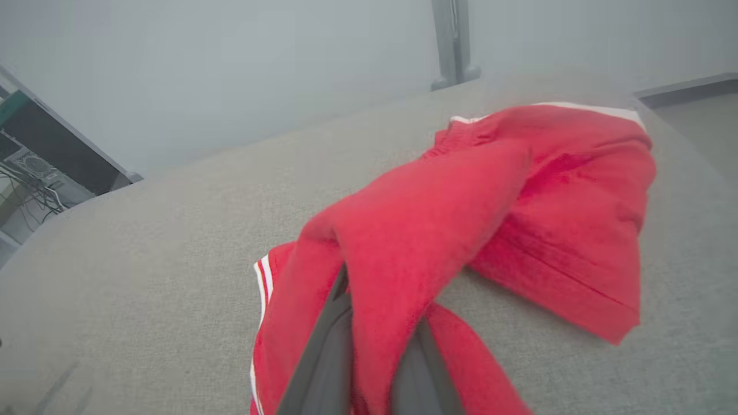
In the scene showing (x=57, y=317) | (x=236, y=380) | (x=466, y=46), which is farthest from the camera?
(x=466, y=46)

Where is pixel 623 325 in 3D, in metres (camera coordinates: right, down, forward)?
(0.144, 0.067, 0.153)

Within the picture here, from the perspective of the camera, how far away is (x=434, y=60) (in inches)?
21.07

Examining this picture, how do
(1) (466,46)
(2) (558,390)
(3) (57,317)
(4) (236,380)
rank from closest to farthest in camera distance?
(2) (558,390) → (4) (236,380) → (3) (57,317) → (1) (466,46)

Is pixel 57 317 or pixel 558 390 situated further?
pixel 57 317

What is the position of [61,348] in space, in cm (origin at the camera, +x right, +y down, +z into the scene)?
(-33.2, 15.6, 29.0)

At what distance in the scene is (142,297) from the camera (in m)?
0.295

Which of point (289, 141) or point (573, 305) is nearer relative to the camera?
point (573, 305)

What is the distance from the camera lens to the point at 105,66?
0.538m

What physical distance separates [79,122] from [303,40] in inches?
23.09

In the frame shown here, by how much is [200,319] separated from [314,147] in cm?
23.1

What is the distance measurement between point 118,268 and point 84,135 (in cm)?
56.3

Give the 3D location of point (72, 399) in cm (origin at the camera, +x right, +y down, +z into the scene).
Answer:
(-27.6, 18.2, 24.7)

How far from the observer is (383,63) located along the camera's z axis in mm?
544

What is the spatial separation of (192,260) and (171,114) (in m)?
0.486

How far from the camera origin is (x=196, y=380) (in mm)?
220

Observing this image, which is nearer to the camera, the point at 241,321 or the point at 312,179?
the point at 241,321

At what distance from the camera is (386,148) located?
32.5cm

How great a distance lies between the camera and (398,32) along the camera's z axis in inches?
19.56

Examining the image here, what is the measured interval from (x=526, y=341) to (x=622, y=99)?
0.279 m

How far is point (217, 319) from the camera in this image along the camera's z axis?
24.7 cm

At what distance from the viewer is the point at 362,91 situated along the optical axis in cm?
58.9

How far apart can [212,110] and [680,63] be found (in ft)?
3.084
